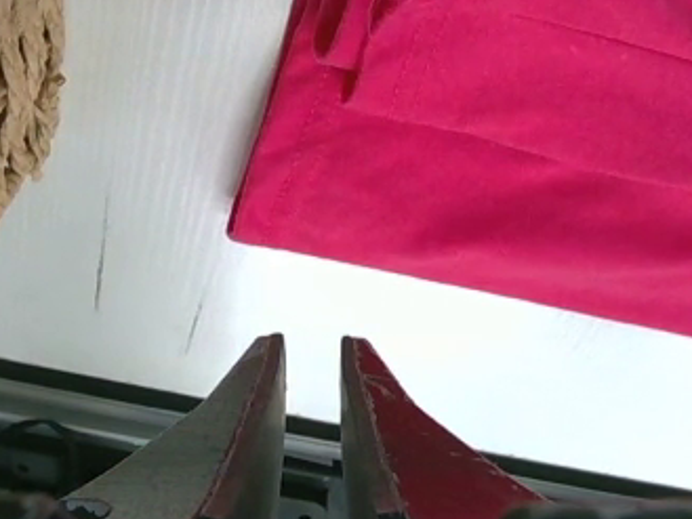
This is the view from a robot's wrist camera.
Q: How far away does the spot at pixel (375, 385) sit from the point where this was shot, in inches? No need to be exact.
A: 4 inches
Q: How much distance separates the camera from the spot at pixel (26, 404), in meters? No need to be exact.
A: 0.37 meters
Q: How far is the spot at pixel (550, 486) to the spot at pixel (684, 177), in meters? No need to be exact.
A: 0.20 meters
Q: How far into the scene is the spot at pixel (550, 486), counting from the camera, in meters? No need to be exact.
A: 0.40 meters
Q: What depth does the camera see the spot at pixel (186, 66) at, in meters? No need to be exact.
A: 0.26 meters
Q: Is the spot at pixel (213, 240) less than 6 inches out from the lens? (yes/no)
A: no
